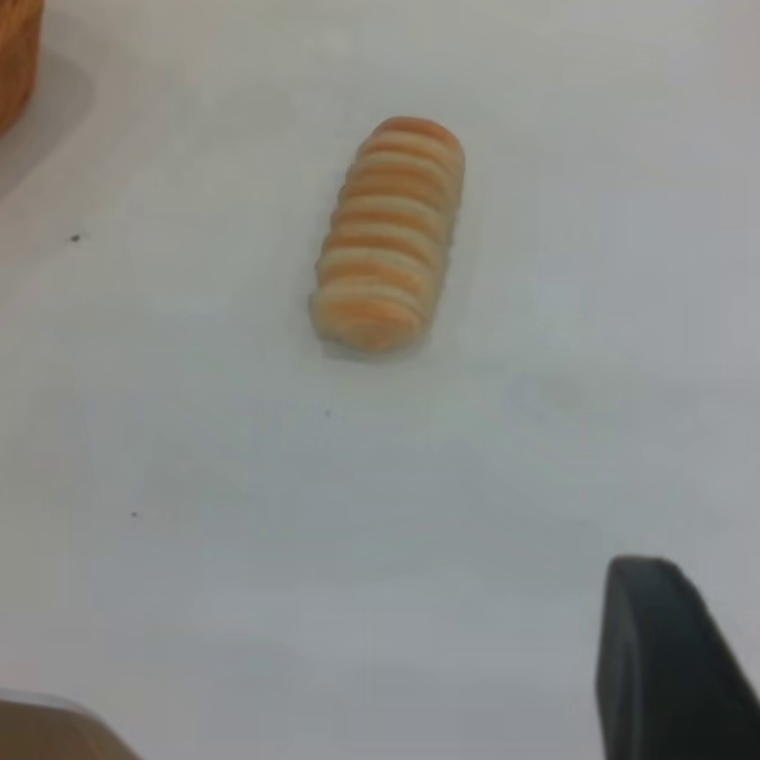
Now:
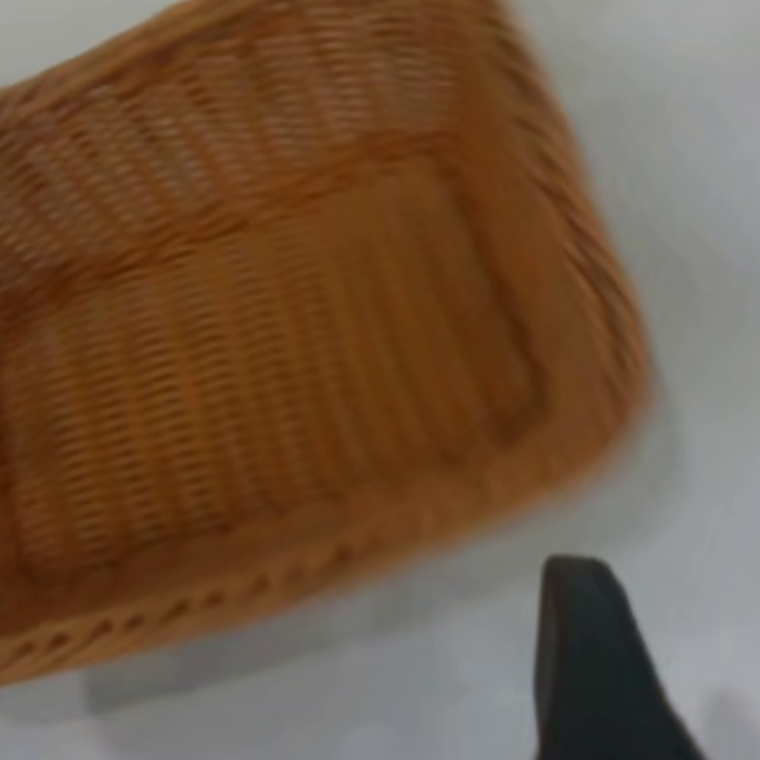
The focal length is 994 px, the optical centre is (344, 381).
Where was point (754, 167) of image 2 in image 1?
[270, 98]
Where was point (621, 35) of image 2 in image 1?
[193, 28]
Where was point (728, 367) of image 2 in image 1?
[256, 195]
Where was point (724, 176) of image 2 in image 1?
[254, 101]
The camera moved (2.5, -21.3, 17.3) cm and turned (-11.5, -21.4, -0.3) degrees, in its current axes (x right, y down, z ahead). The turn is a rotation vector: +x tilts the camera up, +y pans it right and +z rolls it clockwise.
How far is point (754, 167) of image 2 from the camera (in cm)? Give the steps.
In image 1: (270, 98)
Lens distortion: small
With the camera's turn undone = (270, 98) rotated by (11.5, 21.4, 0.3) degrees = (664, -155)
Shift in y = -155 - 167 = -322 px
Pixels from centre = -155 - 381 = -536 px
Depth = (focal length * move down - pixels from centre * move ahead) / shift = (994 * (-21.3) - (-536) * 17.3) / (-322) = (-21172.2 - (-9272.8)) / (-322) = -11899.4 / (-322) = 37.0 cm
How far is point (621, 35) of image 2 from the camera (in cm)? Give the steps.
In image 1: (193, 28)
Lens distortion: small
With the camera's turn undone = (193, 28) rotated by (11.5, 21.4, 0.3) degrees = (577, -227)
Shift in y = -227 - 35 = -262 px
Pixels from centre = -227 - 381 = -608 px
Depth = (focal length * move down - pixels from centre * move ahead) / shift = (994 * (-21.3) - (-608) * 17.3) / (-262) = (-21172.2 - (-10518.4)) / (-262) = -10653.8 / (-262) = 40.7 cm
